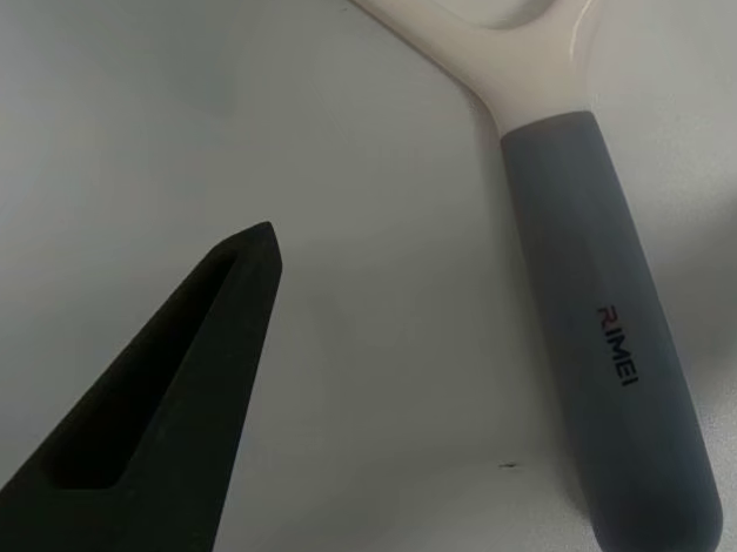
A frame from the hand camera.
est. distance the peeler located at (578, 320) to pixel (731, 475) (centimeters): 4.9
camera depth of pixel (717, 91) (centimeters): 13.6
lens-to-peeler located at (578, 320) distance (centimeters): 12.4
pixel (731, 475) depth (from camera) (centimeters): 13.7
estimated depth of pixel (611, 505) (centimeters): 12.3
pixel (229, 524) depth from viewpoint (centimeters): 15.4
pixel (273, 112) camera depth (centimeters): 15.1
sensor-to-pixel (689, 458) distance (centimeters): 12.0
